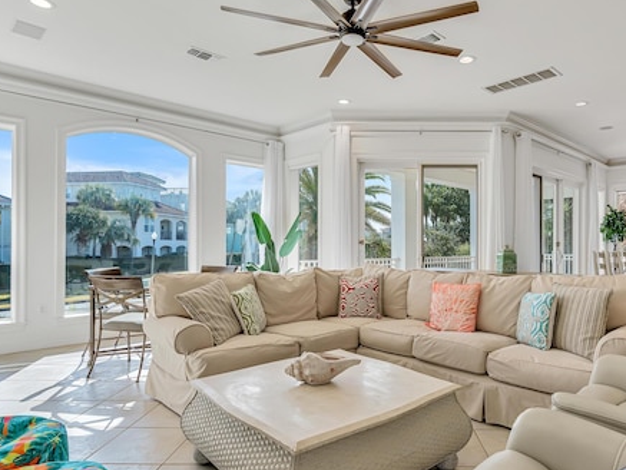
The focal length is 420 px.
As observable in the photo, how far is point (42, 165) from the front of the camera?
5.00 metres

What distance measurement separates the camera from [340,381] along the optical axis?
2.19 meters

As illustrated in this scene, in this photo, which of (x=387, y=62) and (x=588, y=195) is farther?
(x=588, y=195)

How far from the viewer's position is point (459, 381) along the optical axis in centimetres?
277

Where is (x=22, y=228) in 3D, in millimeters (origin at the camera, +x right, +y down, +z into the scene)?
(-3005, -63, 4871)

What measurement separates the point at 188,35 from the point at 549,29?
9.69 feet

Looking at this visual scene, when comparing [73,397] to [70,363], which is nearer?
[73,397]

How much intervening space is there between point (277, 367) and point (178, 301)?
3.65 feet

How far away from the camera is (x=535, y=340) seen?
2.66m

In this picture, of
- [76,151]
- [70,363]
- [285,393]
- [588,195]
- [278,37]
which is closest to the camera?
[285,393]

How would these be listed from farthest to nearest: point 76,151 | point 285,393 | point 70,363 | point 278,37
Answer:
point 76,151
point 70,363
point 278,37
point 285,393

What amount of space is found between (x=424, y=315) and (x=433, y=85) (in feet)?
8.31

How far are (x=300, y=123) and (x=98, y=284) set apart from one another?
354 centimetres

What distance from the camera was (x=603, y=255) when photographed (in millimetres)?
5700

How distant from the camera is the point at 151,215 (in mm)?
5946

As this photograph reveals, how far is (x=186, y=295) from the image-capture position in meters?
3.19

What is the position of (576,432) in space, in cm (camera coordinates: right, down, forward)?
(84, 63, 123)

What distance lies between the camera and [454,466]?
2.09 m

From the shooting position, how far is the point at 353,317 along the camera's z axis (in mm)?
3873

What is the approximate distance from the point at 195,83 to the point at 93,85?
115cm

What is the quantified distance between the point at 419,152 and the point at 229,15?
3056 millimetres

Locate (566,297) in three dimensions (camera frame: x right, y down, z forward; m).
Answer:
(1.74, 0.43, 2.67)

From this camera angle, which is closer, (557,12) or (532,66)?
(557,12)
